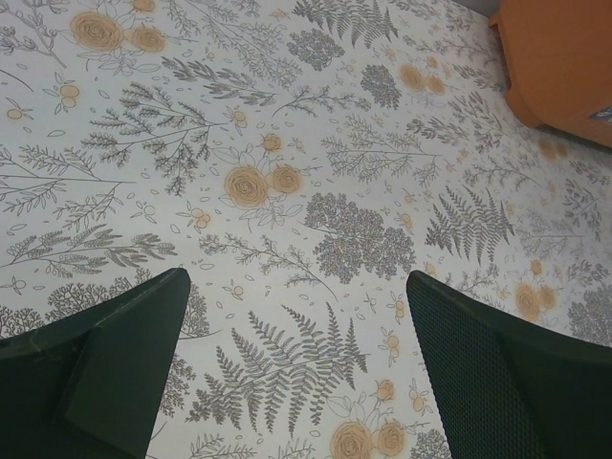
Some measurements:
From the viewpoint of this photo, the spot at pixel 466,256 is 426 millimetres away.
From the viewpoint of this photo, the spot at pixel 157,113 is 318 millimetres away.
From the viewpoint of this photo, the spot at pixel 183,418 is 261 millimetres away.
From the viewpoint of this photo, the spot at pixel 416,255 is 395 millimetres away.
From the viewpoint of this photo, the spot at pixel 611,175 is 635 millimetres away.
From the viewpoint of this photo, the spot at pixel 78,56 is 303 millimetres away.
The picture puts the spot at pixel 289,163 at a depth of 360 millimetres.
